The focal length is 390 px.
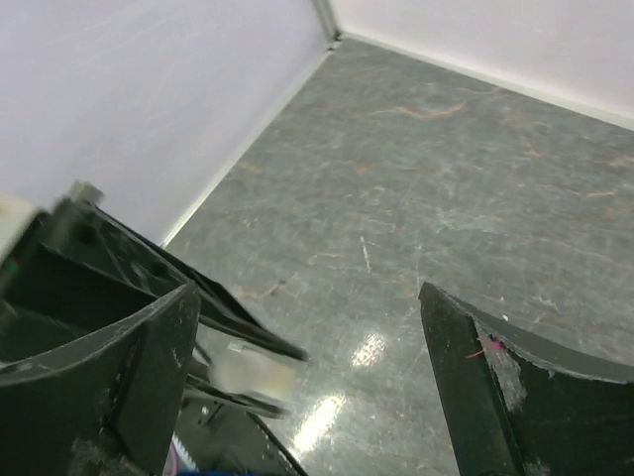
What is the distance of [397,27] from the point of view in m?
0.787

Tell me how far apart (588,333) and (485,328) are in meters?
0.522

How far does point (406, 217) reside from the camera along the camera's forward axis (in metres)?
0.658

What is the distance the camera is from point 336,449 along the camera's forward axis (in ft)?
1.817

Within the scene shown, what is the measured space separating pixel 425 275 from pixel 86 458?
0.575 metres

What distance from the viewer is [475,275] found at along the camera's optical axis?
22.90 inches

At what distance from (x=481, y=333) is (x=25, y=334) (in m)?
0.157

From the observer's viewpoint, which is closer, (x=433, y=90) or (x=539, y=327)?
(x=539, y=327)

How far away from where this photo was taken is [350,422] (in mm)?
562

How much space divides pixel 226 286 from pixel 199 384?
1.872 ft

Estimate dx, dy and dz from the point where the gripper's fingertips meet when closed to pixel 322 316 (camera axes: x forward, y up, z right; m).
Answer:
(0.492, -0.108, 0.014)

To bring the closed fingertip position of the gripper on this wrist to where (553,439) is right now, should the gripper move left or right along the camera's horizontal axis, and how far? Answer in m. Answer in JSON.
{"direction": "right", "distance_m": 0.044}

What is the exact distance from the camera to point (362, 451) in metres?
0.541

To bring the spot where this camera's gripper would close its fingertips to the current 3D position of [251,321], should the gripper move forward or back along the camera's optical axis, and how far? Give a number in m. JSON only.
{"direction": "forward", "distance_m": 0.044}

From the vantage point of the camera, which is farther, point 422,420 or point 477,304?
point 477,304

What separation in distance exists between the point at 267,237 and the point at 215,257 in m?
0.117

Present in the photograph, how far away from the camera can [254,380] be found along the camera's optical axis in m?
0.172

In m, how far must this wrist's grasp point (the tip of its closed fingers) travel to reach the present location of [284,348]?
0.054

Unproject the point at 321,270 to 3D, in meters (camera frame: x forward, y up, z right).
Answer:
(0.675, -0.055, 0.011)

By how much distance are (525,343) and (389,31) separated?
866mm

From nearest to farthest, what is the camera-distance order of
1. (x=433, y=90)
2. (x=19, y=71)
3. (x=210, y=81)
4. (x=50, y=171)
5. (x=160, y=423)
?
1. (x=160, y=423)
2. (x=19, y=71)
3. (x=50, y=171)
4. (x=433, y=90)
5. (x=210, y=81)

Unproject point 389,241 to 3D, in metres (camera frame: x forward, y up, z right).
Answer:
(0.651, -0.005, 0.125)

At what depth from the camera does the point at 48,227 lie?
157mm

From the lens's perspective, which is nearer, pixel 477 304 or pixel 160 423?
pixel 160 423

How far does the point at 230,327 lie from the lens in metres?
0.182

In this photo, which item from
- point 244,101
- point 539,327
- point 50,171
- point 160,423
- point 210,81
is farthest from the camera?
point 244,101

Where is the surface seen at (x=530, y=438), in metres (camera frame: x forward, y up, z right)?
(0.075, -0.039, 0.042)
